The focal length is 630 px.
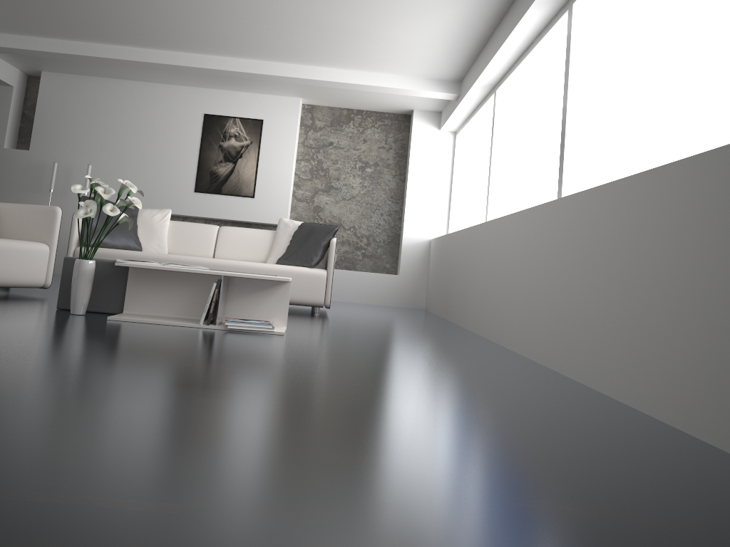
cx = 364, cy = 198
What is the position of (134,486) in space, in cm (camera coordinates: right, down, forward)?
(-39, 49, 106)

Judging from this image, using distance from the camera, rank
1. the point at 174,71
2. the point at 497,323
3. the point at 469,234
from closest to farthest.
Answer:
the point at 497,323
the point at 469,234
the point at 174,71

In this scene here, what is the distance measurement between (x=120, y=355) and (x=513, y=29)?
354 cm

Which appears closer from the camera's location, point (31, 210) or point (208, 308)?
point (208, 308)

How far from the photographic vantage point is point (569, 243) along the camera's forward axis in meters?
3.07

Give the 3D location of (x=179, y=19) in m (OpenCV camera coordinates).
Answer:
(-1.69, -1.62, 5.70)

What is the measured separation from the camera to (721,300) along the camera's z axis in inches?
71.3

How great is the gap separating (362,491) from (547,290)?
2383 mm

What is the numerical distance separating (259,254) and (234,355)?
3347 millimetres

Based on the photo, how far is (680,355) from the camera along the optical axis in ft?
6.55

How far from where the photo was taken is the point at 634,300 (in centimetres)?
234

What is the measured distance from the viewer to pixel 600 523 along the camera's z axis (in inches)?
43.2

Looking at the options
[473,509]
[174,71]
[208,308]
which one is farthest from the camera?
[174,71]

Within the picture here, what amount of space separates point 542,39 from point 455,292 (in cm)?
246

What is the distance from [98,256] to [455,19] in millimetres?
3543

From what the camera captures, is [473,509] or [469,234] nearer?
[473,509]

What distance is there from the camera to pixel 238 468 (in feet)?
3.95

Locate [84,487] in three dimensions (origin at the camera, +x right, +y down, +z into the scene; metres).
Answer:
(-0.46, 0.48, 1.04)

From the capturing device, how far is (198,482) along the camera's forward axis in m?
1.11

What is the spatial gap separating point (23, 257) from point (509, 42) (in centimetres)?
389

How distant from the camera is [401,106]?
7925 millimetres

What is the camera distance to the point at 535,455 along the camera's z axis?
1500 mm

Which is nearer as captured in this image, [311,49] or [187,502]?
[187,502]
